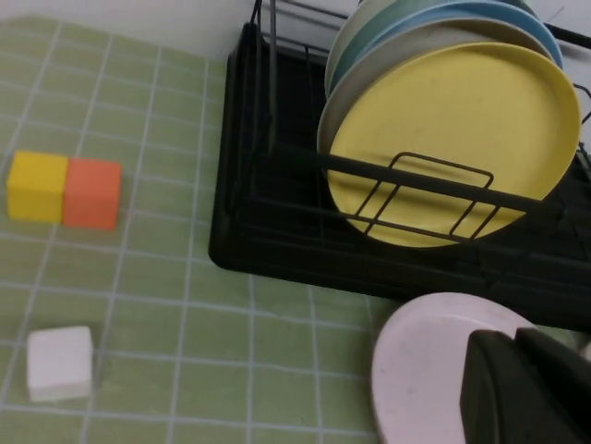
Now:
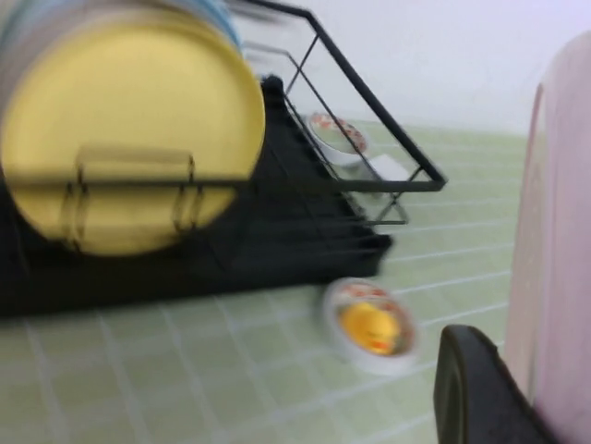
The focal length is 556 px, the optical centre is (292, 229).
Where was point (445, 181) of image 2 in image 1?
out of view
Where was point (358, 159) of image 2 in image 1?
out of view
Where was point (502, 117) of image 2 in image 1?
out of view
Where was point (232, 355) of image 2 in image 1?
hidden
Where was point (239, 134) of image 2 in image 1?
[541, 162]
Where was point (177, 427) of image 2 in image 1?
[421, 427]
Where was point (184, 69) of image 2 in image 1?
[510, 90]
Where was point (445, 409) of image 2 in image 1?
on the gripper
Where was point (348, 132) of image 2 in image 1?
out of view
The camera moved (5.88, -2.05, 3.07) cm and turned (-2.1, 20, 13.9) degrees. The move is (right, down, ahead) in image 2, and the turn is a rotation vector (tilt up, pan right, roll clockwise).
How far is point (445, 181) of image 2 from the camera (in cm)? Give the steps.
Same point in image 1: out of view, so can't triangulate
Estimated depth ≈ 50.5 cm
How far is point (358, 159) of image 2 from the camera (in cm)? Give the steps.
Same point in image 1: out of view, so can't triangulate
Estimated depth ≈ 73.2 cm
